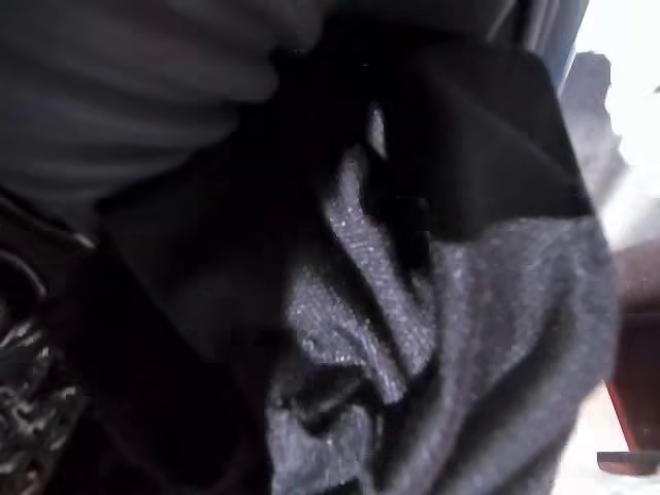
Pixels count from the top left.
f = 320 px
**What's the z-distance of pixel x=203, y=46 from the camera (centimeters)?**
Close to 6 cm.

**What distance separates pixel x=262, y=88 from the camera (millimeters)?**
Depth: 73 mm.

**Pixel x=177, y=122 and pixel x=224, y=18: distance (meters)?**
roughly 0.02 m

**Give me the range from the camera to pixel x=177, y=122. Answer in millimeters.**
I'd say 72 mm.

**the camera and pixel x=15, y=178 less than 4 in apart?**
Yes.

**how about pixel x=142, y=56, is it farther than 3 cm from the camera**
Yes.

